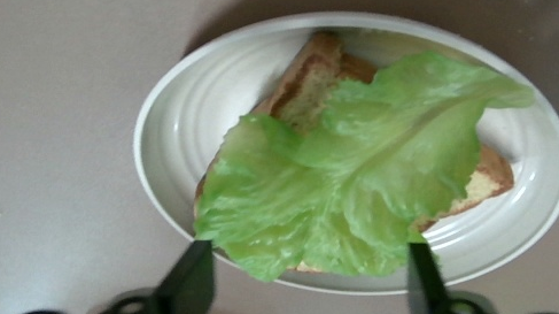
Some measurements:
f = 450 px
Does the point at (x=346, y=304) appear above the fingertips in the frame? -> no
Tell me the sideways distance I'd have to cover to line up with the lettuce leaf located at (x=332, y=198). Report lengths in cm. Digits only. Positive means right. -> +0.7
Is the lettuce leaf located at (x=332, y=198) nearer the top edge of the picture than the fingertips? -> yes
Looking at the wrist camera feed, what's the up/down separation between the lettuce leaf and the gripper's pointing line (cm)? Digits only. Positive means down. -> -2.5
